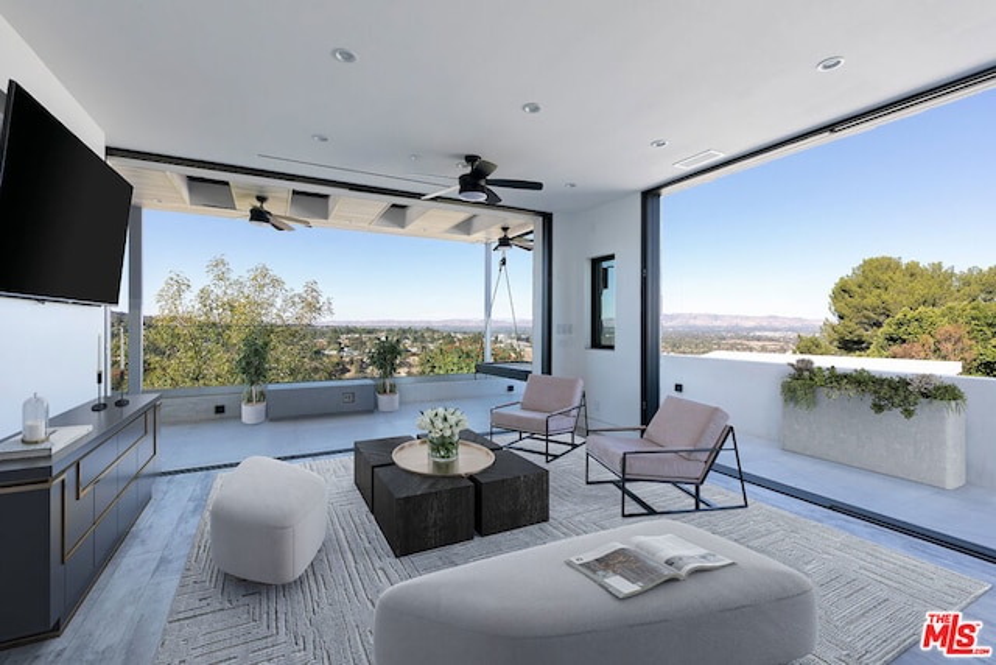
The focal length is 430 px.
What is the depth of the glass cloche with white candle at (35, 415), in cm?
211.9
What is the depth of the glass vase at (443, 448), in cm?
323.4
